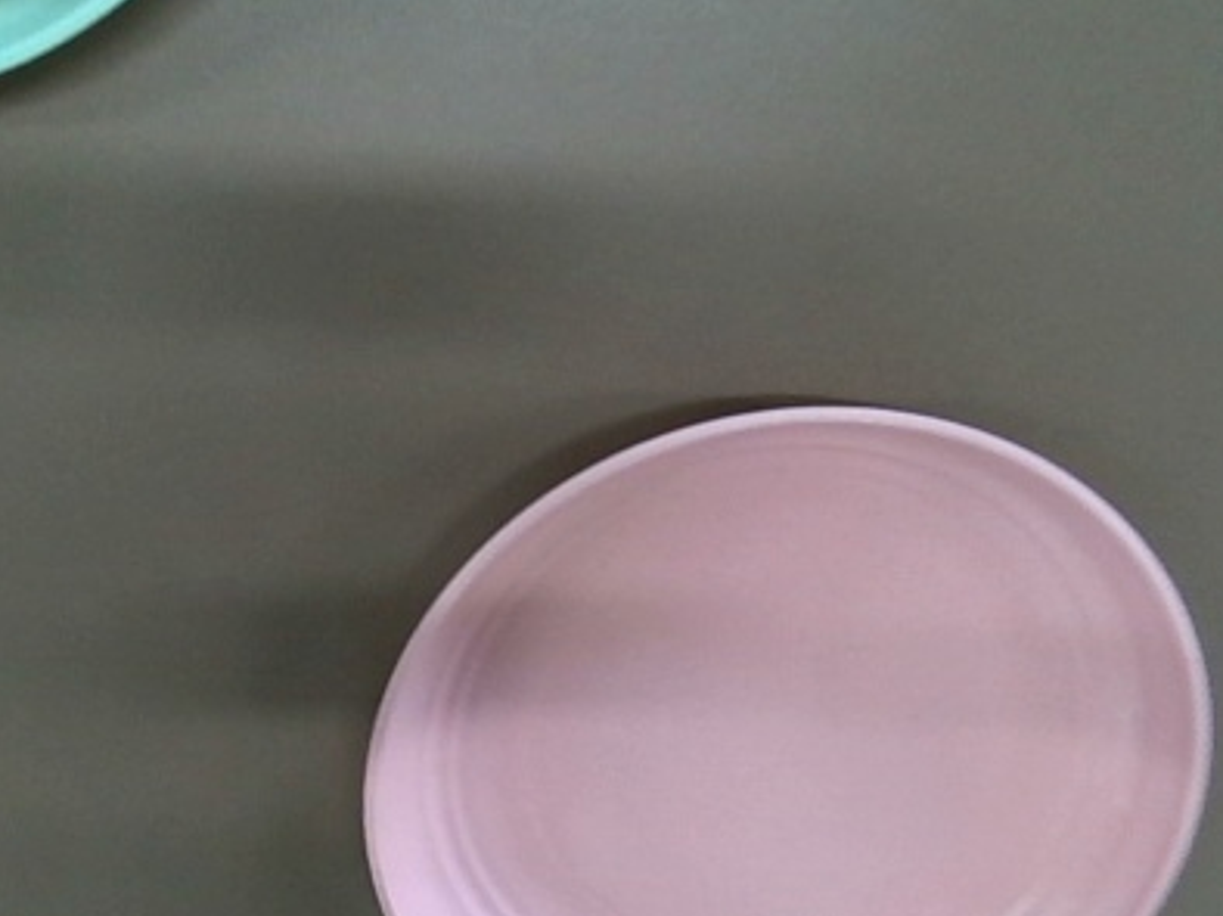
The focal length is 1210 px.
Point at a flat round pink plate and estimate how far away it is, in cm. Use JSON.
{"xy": [786, 756], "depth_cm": 30.5}
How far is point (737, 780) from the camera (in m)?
0.307
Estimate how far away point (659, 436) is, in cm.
25.9
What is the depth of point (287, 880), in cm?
31.5
